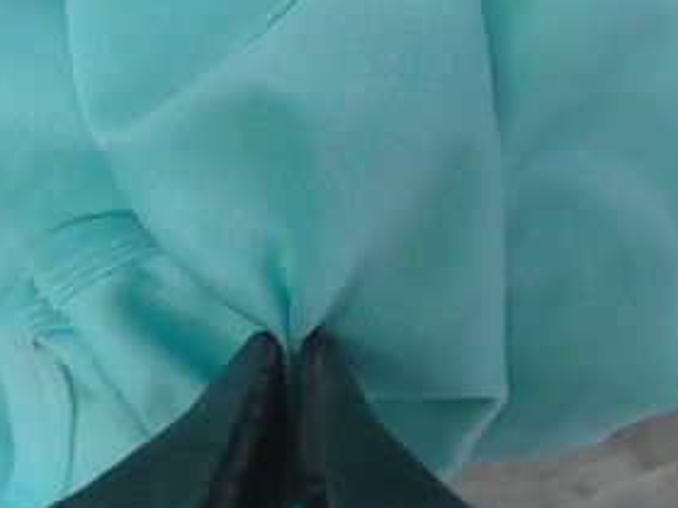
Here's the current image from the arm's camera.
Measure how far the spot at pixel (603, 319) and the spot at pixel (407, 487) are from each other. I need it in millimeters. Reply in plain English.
I get 105 millimeters.
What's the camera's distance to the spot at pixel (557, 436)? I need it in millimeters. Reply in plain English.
Roughly 190 millimeters from the viewpoint.
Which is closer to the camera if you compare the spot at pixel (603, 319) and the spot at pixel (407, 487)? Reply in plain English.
It's the spot at pixel (407, 487).
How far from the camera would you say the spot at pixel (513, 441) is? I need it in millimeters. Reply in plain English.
188 millimeters from the camera.
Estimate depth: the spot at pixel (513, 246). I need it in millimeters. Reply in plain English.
It's 177 millimeters away.
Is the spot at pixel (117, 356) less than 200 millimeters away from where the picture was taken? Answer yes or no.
yes
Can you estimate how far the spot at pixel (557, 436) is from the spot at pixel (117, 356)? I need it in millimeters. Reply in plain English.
Approximately 87 millimeters.
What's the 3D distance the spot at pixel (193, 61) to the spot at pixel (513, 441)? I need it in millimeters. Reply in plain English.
Somewhere around 95 millimeters.
